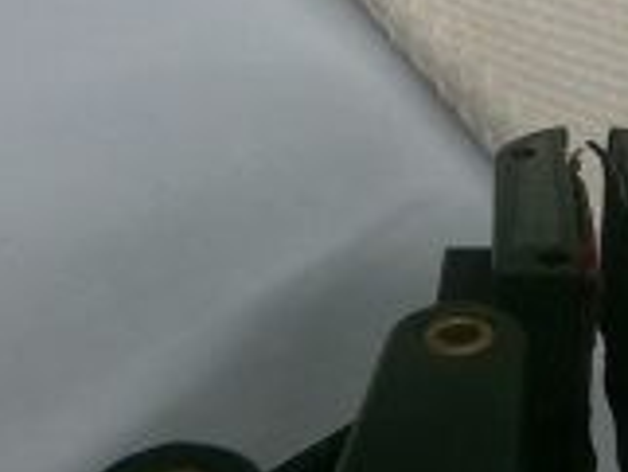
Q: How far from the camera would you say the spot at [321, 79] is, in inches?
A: 5.9 in from the camera.
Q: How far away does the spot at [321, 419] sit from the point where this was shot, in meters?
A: Estimated at 0.127 m.
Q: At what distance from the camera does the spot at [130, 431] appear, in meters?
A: Close to 0.126 m.
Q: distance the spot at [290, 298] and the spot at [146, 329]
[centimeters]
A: I get 2.1 cm.
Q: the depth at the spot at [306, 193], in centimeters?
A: Looks like 14.1 cm.
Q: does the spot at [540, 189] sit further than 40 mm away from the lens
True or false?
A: True.
